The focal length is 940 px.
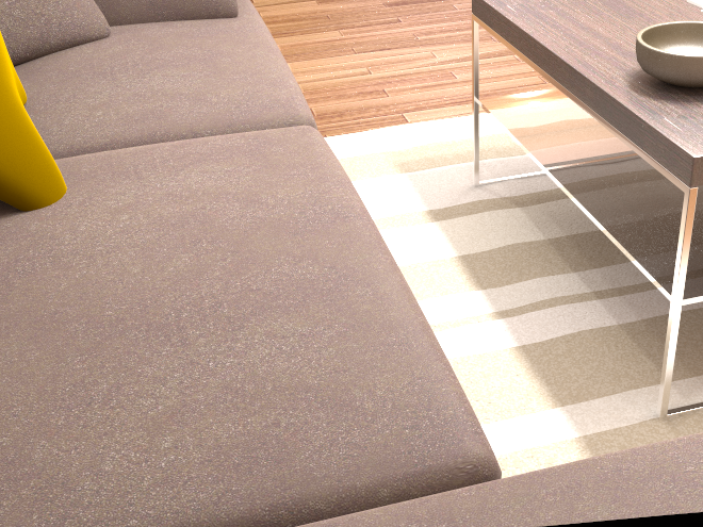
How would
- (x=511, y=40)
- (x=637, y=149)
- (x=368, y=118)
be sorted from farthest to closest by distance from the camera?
(x=368, y=118)
(x=511, y=40)
(x=637, y=149)

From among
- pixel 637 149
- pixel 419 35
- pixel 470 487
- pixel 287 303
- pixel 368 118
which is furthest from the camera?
pixel 419 35

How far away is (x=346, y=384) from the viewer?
41.7 inches

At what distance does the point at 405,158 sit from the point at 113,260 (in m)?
1.73

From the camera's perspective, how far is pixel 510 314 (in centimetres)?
214

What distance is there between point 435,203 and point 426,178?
6.5 inches

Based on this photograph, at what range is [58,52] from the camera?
212 cm

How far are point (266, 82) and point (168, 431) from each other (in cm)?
111

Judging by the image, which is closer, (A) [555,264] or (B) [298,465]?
(B) [298,465]

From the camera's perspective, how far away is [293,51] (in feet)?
12.9

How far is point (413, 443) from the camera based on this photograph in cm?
98

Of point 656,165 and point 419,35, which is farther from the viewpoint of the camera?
point 419,35

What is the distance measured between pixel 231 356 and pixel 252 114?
815 mm

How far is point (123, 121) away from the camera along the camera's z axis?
1811 millimetres

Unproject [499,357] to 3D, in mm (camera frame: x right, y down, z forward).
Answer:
(317, 201, 2008)

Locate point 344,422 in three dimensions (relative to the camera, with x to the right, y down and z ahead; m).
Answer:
(-0.01, 0.17, 1.01)

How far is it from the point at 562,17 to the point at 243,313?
136cm

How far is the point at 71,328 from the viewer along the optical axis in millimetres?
1168

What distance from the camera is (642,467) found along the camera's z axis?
911mm

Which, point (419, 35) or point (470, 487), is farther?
point (419, 35)

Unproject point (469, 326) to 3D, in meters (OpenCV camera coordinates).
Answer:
(0.26, 0.14, 2.11)

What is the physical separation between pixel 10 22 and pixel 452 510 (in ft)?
5.10

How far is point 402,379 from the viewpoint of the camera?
3.51ft
